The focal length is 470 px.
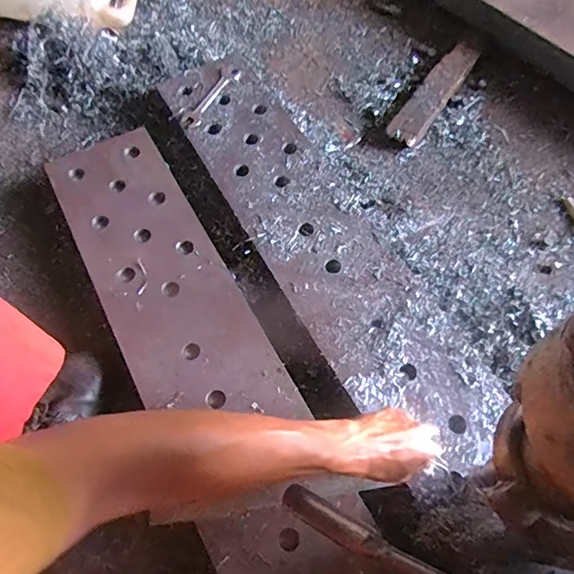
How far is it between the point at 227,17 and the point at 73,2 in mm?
332

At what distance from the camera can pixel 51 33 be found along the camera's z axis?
0.95m

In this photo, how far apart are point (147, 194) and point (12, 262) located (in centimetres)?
28.0

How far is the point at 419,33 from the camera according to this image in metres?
1.09

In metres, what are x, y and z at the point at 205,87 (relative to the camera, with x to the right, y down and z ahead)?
(-0.154, -0.379, 0.895)

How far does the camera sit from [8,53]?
3.198 feet

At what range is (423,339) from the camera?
705mm

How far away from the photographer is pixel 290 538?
0.59 m

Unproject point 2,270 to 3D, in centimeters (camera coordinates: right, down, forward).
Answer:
(-50.4, -2.9, 83.6)

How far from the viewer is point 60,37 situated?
94.6cm

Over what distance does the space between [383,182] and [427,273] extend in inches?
8.51

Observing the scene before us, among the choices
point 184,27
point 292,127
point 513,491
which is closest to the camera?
point 513,491

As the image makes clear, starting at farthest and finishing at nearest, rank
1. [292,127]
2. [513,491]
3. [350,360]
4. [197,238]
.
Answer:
[292,127] > [197,238] > [350,360] > [513,491]

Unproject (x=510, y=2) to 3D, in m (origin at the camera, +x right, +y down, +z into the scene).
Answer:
(0.482, -0.614, 1.018)

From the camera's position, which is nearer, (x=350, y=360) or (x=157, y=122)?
(x=350, y=360)

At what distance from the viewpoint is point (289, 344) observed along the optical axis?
76.2cm

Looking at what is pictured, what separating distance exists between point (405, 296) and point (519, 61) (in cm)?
66.5

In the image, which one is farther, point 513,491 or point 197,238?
point 197,238

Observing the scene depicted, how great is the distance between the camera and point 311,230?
78.3 cm

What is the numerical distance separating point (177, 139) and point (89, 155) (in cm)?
17.3

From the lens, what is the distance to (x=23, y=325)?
521 millimetres

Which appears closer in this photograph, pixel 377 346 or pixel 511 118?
pixel 377 346

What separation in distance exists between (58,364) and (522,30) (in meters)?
1.10
